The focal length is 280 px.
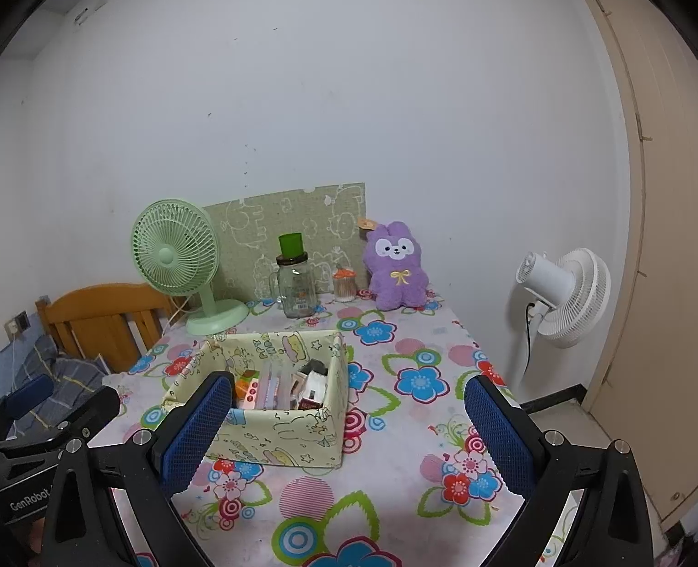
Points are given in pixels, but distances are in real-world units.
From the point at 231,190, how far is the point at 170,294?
0.31 meters

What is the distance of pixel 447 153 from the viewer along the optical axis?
2.134 feet

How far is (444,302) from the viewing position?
62.9cm

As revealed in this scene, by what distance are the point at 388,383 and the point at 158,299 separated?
2.336ft

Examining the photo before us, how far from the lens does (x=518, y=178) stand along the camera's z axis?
0.67 m

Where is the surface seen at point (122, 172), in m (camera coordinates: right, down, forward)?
(-0.685, -0.350, 0.605)

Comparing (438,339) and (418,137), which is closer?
(438,339)

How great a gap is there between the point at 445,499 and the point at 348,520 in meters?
0.10

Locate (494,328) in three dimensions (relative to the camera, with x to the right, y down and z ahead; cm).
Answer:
(47.6, 14.2, 83.0)

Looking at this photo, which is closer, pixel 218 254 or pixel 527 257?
pixel 218 254

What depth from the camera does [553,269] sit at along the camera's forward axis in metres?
0.59

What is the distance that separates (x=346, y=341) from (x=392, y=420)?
21.4cm

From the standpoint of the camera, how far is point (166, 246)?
47.2 cm

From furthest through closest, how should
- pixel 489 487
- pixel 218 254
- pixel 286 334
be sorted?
1. pixel 218 254
2. pixel 286 334
3. pixel 489 487

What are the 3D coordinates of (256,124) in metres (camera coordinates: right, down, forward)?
(-0.233, -0.406, 0.608)

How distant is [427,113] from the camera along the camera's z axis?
0.61 metres

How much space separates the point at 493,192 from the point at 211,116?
0.79 m

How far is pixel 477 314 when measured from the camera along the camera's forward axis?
31.88 inches

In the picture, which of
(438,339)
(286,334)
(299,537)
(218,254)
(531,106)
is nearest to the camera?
(299,537)

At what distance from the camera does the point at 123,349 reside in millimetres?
776

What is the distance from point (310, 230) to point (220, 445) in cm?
55.9

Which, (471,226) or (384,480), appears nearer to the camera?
(384,480)

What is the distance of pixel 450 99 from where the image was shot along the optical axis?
596mm
